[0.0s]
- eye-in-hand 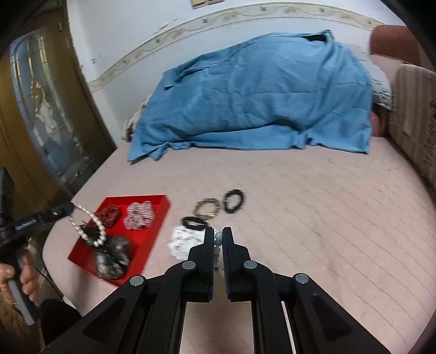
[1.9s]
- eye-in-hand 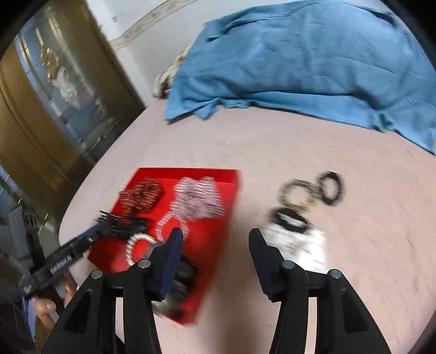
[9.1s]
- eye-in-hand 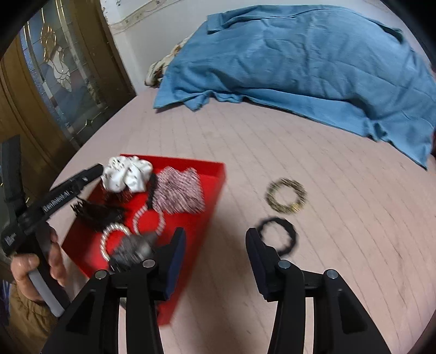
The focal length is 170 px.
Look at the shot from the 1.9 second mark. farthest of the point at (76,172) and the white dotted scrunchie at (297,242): the point at (76,172)
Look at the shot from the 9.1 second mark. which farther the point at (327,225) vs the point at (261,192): the point at (261,192)
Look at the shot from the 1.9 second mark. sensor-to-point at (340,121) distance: 30 centimeters
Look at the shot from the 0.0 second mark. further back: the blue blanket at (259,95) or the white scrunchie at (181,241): the blue blanket
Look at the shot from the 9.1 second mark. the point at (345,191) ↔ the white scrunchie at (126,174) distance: 35 centimeters
